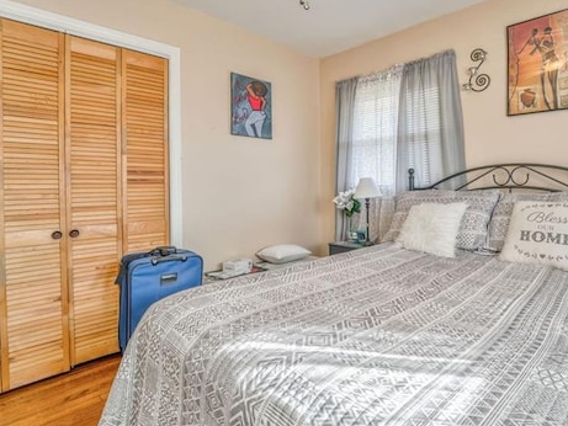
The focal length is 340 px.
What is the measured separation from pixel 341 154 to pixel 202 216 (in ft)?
4.72

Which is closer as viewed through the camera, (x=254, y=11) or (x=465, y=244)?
(x=465, y=244)

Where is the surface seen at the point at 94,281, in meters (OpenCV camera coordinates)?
(-1.22, 0.44, 2.43)

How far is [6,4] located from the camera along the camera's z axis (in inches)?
81.7

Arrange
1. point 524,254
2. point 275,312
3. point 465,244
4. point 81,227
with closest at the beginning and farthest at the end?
1. point 275,312
2. point 524,254
3. point 465,244
4. point 81,227

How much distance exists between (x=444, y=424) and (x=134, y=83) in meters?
2.68

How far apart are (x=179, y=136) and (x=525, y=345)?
99.5 inches

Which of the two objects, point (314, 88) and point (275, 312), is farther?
point (314, 88)

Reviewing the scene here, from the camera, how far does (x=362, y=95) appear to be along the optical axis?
10.4ft

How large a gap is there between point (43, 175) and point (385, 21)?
2.68 meters

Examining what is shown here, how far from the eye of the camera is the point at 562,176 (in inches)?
80.0

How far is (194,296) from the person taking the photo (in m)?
1.36

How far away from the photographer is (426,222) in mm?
2116

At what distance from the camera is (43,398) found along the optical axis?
209 cm

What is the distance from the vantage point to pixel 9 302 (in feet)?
7.07

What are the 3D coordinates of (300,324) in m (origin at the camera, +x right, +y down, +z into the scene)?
(0.05, 0.34, 1.05)

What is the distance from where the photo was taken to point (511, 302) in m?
1.16

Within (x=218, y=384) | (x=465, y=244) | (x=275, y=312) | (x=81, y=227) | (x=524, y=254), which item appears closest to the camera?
(x=218, y=384)

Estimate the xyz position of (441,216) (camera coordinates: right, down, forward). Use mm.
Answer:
(1002, 19, 2072)

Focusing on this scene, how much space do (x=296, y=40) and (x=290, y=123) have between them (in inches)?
30.2

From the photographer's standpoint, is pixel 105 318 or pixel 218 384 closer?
pixel 218 384

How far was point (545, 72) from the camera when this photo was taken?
2.07 metres

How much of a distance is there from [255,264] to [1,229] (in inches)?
66.2
